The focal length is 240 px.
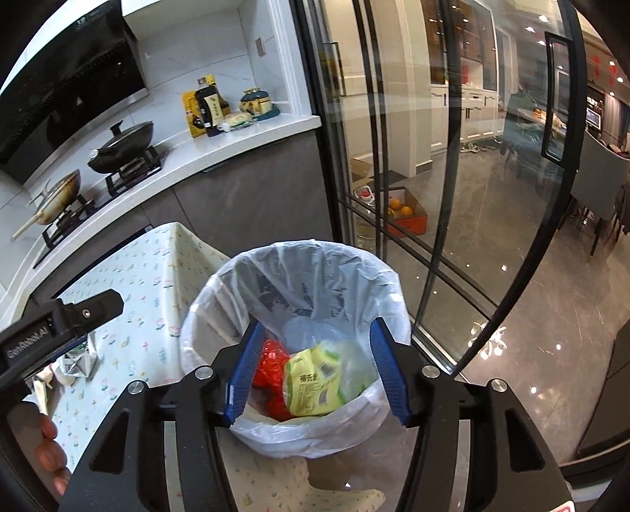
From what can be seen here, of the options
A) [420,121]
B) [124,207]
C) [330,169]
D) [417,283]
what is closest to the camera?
[420,121]

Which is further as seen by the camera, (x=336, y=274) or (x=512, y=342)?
(x=512, y=342)

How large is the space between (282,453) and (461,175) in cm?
57.9

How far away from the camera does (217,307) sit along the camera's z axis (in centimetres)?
29.3

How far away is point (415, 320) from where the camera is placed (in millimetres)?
879

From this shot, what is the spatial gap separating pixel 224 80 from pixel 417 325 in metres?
1.44

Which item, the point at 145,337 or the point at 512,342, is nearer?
the point at 145,337

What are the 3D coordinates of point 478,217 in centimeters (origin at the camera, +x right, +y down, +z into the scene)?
(36.1, -10.6, 45.2)

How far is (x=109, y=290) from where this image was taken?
0.11 meters

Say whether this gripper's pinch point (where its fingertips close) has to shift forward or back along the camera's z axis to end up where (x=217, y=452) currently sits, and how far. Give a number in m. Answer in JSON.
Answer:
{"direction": "back", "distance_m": 0.084}

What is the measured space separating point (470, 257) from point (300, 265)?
0.44m

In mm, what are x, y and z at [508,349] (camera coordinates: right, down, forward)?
(879, 385, 808)

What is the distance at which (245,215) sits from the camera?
811 mm

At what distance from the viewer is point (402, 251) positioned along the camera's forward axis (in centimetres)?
76.1

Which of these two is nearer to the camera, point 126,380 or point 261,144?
point 126,380

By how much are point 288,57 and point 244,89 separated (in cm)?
50.0

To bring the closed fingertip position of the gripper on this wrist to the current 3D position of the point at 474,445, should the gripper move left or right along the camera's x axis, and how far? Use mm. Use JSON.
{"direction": "right", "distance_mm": 50}

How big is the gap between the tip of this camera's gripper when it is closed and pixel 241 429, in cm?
13.3

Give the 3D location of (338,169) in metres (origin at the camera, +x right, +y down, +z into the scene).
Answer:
(0.082, -0.359, 0.875)

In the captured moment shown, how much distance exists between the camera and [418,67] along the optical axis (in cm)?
35.8

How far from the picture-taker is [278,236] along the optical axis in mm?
934

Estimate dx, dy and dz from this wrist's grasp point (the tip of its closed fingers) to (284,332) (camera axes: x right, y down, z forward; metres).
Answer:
(-0.062, 0.091, 0.318)

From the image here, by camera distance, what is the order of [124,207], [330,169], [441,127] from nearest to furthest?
1. [441,127]
2. [124,207]
3. [330,169]

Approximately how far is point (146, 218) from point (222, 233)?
0.28 metres

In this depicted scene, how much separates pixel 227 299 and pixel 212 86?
35.17 inches

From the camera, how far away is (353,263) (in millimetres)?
313

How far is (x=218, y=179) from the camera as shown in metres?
0.69
